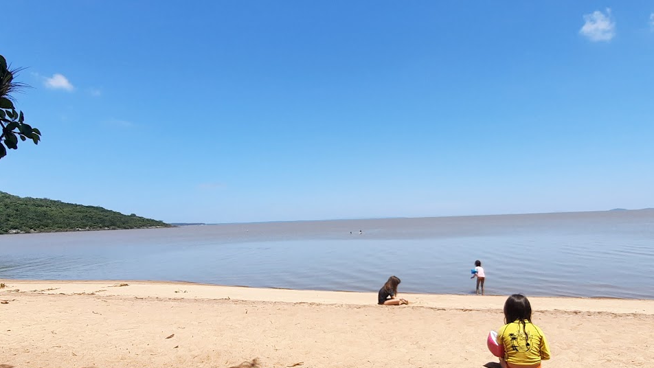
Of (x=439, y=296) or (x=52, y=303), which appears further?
(x=439, y=296)

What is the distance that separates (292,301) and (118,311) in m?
4.71

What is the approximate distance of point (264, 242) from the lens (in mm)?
57813

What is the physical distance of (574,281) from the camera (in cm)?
1769

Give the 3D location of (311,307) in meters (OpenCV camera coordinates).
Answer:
(-0.36, 3.29, 12.07)

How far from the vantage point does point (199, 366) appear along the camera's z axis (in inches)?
242

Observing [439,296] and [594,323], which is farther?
[439,296]

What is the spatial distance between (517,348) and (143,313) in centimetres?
843

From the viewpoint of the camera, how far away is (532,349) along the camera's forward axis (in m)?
5.30

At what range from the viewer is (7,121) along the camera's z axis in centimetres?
267

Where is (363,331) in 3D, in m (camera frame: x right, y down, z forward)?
(0.72, 2.84, 8.64)

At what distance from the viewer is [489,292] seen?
53.8 ft

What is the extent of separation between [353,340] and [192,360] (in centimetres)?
267

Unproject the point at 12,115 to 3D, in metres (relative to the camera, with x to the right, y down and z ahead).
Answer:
(-1.65, -0.34, 2.69)

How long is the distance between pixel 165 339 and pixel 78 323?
2671 mm

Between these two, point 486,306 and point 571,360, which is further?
point 486,306

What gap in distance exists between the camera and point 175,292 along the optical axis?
17.0 m

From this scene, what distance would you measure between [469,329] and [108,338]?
257 inches

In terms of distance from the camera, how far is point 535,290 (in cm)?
1642

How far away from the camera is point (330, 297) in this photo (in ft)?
51.1

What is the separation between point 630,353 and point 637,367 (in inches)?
34.8

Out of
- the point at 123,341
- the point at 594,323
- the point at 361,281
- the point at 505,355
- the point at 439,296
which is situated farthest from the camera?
the point at 361,281

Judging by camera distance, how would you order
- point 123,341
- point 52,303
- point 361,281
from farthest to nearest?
point 361,281 > point 52,303 > point 123,341
